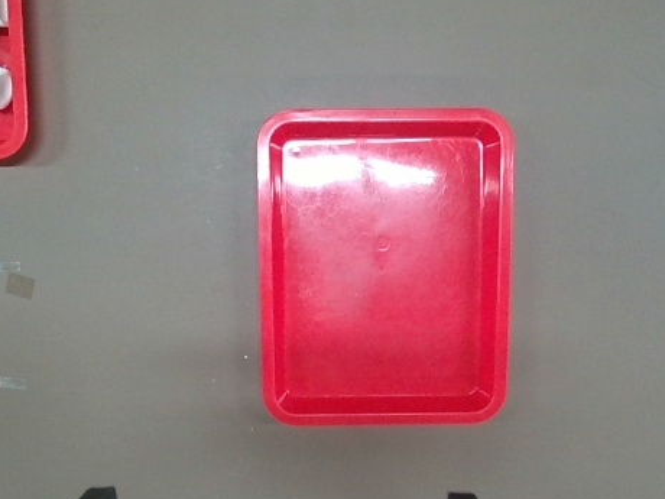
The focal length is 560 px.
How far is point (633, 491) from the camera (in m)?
0.649
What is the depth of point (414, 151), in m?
0.602
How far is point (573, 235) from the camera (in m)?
0.614
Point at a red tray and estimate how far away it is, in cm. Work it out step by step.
Location: (386, 204)
Opposite edges: (384, 111), (388, 423)
Span in pixels = sqrt((388 - 384)^2 + (423 - 111)^2) = 312 px
True span: about 32.9 cm
Depth = focal length * true span / span in pixels = 560 * 32.9 / 312 = 59.1 cm
